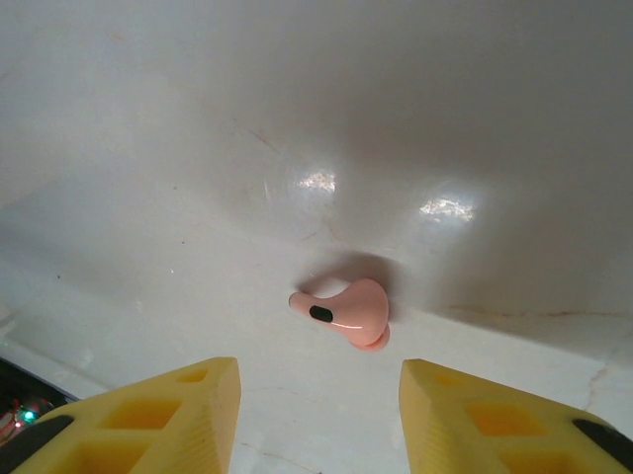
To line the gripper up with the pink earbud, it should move 0.010 meters right and 0.010 meters up.
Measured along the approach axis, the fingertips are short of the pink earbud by 0.011 meters.
